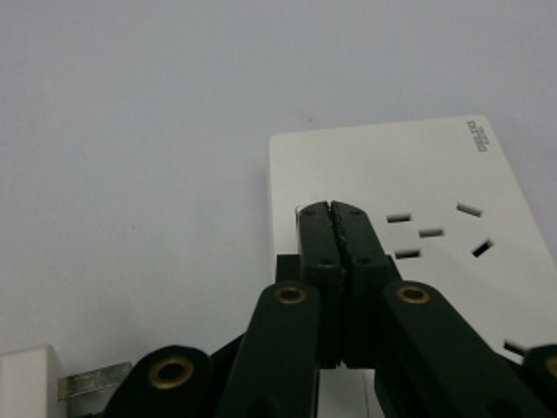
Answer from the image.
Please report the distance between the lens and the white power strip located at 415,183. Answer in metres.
0.128 m

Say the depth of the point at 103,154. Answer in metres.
0.183 m

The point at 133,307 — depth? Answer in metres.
0.142 m

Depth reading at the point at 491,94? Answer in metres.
0.178 m

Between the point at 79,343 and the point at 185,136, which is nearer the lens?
the point at 79,343

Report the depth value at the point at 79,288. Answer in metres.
0.148 m

